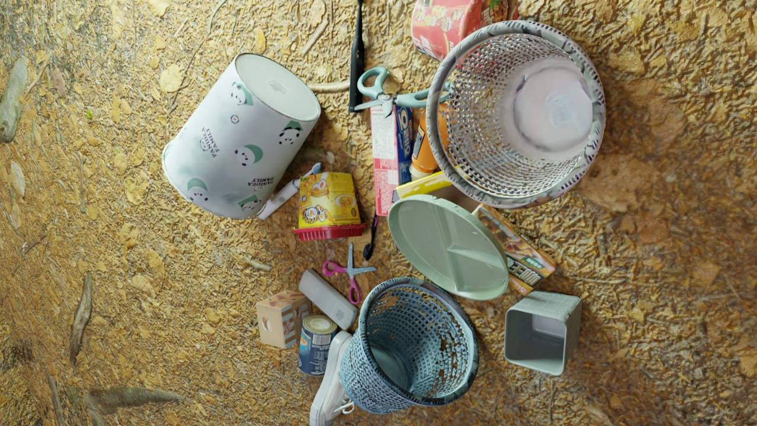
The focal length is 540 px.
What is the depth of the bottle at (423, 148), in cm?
91.2
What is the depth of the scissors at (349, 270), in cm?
110.6
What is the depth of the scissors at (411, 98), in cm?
90.1
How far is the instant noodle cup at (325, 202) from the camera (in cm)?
104.1
